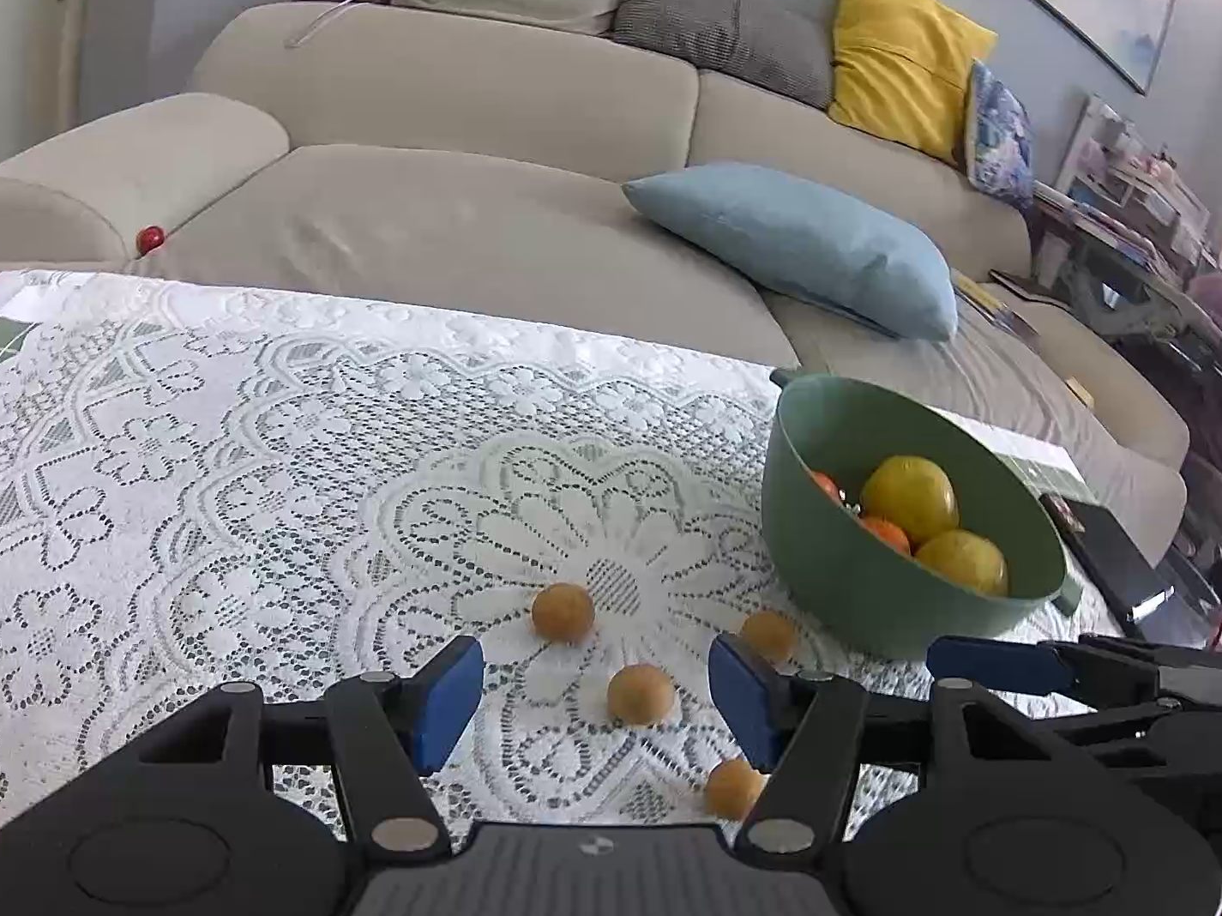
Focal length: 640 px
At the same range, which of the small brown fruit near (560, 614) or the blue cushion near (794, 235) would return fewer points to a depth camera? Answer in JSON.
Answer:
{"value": "the small brown fruit"}
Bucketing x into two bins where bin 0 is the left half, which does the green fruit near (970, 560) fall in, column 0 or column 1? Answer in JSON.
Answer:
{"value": "column 1"}
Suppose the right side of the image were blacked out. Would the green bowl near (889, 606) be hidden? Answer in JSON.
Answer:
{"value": "yes"}
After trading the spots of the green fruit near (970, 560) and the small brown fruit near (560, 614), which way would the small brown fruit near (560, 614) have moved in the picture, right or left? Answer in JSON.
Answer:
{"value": "right"}
